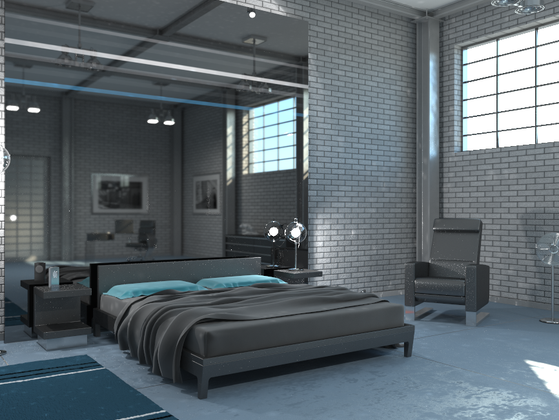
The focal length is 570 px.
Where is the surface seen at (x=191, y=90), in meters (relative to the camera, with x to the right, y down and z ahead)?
(-0.94, -1.28, 6.10)

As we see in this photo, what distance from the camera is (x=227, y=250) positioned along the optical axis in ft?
20.8

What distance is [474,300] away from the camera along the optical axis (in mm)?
5867

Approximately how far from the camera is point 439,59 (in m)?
8.25

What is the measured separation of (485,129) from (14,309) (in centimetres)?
619

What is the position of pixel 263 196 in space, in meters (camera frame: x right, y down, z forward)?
(-0.18, -0.15, 6.63)

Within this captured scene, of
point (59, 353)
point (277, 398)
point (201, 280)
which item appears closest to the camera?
point (277, 398)

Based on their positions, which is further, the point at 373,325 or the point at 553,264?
the point at 553,264

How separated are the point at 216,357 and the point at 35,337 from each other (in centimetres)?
245

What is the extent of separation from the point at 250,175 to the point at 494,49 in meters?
3.86

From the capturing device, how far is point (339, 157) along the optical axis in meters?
7.49

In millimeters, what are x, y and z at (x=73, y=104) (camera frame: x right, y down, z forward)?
(-1947, -1000, 5401)

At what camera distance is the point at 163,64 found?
5.92m

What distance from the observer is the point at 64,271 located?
17.5ft

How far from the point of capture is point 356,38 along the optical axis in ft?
25.1

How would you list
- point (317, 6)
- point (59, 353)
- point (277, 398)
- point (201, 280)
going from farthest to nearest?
1. point (317, 6)
2. point (201, 280)
3. point (59, 353)
4. point (277, 398)

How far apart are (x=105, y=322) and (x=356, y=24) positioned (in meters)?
5.04

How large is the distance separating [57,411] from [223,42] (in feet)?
14.2

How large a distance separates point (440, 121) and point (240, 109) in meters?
3.27

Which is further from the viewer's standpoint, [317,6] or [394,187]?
[394,187]

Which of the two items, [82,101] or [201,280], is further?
[201,280]

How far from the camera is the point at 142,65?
19.0 feet

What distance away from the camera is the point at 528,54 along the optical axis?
24.0ft
